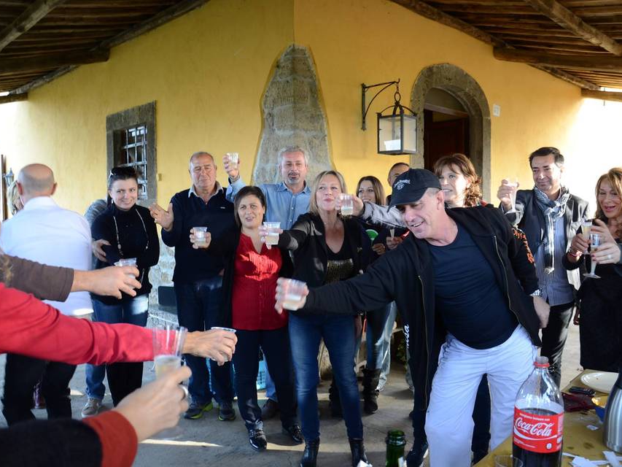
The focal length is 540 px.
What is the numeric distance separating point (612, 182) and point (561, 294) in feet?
2.79

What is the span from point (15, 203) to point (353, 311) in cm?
382

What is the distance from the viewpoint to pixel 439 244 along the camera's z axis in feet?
8.14

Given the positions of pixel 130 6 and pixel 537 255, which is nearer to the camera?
pixel 537 255

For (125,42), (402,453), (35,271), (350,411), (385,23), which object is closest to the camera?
(402,453)

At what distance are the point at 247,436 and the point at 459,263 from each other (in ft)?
7.12

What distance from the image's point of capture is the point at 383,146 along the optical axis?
5.59 m

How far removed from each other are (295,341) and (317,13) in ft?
11.0

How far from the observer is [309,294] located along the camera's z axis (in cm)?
219

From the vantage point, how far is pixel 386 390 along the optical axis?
15.4 ft

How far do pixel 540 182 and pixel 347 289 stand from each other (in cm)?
219

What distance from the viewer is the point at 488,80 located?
24.4 ft

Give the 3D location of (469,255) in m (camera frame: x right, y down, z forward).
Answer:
(0.73, 0.10, 2.47)

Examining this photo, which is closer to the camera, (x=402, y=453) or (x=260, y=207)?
(x=402, y=453)

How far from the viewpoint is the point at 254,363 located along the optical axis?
365 centimetres

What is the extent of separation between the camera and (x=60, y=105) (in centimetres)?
952

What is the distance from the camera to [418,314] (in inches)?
96.3

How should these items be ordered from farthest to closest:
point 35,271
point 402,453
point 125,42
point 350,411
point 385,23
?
point 125,42 > point 385,23 > point 350,411 > point 35,271 > point 402,453

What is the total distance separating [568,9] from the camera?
589cm

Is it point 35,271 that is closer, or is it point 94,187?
point 35,271

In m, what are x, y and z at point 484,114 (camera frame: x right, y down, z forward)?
(2.36, -1.61, 7.33)

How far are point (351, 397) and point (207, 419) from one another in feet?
4.52

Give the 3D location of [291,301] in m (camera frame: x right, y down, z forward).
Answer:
(-0.08, 0.26, 2.10)
